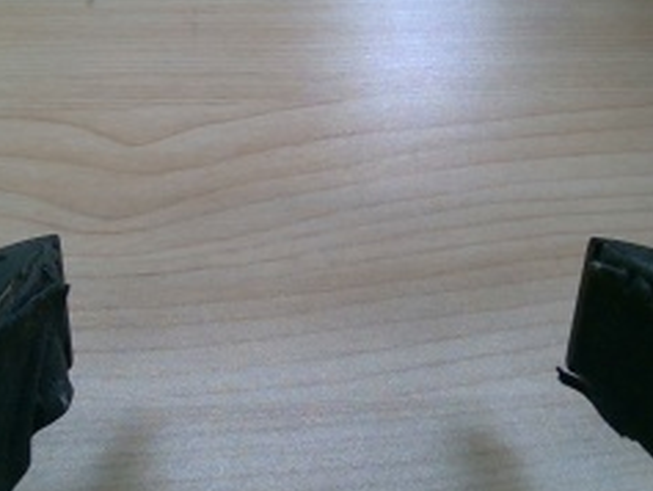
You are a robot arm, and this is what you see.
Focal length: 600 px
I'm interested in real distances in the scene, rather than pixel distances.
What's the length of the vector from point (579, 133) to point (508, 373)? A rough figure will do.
around 80 mm
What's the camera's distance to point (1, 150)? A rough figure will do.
around 152 mm
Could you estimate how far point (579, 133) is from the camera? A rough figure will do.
around 173 mm
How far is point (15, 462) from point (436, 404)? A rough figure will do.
around 79 mm
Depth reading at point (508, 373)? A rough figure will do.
around 127 mm
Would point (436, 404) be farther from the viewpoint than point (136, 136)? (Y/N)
N
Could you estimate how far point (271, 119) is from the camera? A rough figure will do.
around 167 mm
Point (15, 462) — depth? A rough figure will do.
around 72 mm
